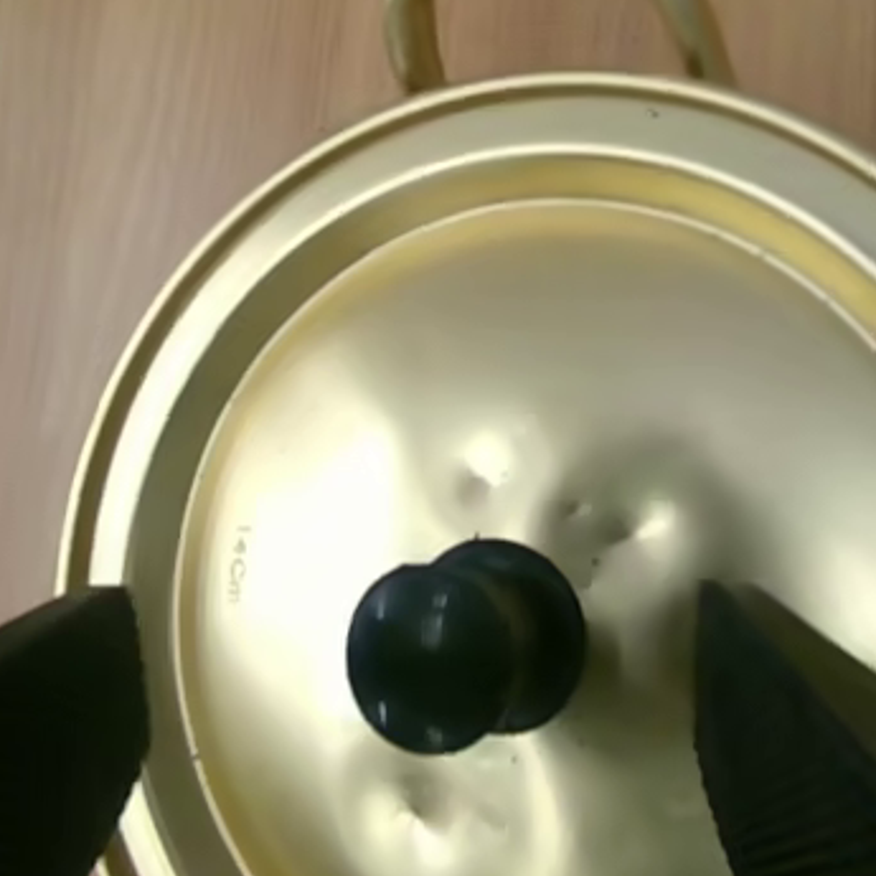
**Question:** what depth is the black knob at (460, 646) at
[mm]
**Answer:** About 120 millimetres from the camera.

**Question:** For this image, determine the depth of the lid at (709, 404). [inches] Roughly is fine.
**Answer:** I'd say 6 inches.

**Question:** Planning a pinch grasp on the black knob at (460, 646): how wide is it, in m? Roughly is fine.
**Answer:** The black knob at (460, 646): about 0.02 metres.

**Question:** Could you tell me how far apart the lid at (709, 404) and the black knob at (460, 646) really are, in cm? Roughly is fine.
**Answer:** Best guess: 5 centimetres.

